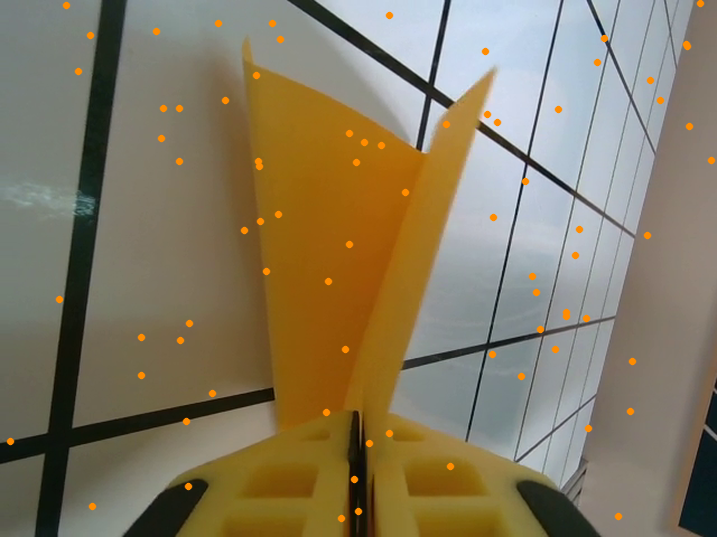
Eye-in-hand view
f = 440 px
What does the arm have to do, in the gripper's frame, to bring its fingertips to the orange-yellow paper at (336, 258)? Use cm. Left by 0.7 centimeters, up by 2.0 centimeters, forward by 4.5 centimeters.
